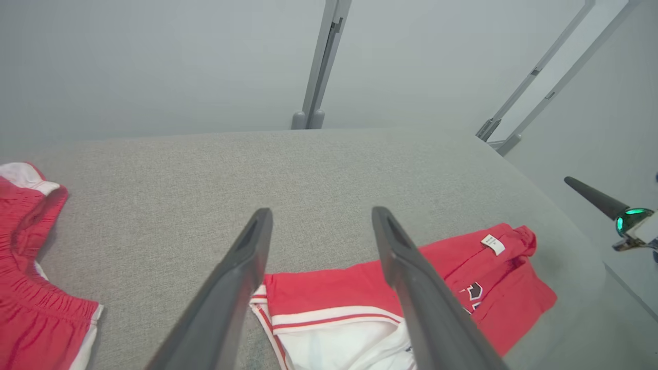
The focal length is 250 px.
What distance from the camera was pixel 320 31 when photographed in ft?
2.01

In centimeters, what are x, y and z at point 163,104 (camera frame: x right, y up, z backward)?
(-39.4, 22.0, -58.9)

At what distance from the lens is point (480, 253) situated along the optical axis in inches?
14.49

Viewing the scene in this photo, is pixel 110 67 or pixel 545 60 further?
pixel 545 60

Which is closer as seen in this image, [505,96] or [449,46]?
[449,46]

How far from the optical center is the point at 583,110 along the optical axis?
93.7 cm

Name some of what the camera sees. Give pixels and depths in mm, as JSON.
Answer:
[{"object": "jersey", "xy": [333, 295], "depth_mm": 268}]

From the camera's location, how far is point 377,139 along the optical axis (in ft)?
1.78

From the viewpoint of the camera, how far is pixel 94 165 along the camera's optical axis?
0.32m

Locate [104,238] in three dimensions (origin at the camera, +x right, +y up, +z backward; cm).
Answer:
(-23.7, -4.5, -25.8)

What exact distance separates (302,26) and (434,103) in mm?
640

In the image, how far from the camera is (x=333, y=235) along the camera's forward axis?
0.33 meters

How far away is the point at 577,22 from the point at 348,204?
1320 millimetres

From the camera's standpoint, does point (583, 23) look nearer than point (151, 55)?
No

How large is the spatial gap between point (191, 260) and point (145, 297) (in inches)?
2.00

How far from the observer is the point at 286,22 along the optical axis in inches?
22.30

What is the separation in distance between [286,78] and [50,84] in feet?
1.62

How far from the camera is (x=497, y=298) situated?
33.5 cm
